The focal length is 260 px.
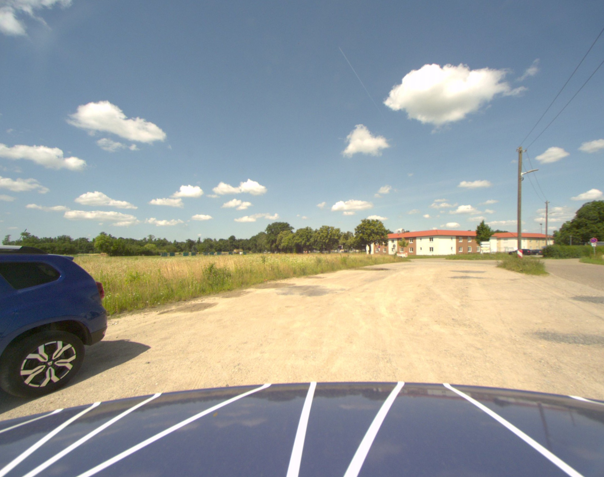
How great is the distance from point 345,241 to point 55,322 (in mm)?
72890

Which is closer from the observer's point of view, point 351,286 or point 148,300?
point 148,300

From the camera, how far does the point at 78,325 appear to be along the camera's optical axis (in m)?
3.26

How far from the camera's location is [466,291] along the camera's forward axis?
31.8ft

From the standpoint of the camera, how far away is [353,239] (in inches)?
2730

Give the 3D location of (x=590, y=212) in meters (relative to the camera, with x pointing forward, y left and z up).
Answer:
(71.17, -83.22, 7.36)

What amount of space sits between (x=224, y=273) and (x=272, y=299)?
13.7 feet

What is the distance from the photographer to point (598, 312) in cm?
581

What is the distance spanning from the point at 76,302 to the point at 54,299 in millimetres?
199

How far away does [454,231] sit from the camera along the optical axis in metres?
73.8

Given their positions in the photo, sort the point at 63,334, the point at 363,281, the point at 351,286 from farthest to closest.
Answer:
the point at 363,281 → the point at 351,286 → the point at 63,334

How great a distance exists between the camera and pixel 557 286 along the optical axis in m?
9.87

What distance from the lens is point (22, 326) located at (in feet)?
9.25

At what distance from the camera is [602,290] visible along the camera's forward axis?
853 centimetres

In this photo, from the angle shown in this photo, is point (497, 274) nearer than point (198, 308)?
No

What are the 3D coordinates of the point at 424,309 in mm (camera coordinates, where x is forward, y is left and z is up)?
(6881, -3392, -1959)

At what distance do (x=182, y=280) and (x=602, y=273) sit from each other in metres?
20.8

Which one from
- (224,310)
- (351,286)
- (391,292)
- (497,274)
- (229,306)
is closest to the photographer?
(224,310)

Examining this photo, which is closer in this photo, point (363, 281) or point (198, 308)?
point (198, 308)

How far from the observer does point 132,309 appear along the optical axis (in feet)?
24.4

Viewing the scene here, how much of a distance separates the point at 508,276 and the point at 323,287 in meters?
10.3

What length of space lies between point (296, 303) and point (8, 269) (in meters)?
6.58

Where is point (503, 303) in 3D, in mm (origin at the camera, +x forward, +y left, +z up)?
(7295, -5989, -1939)
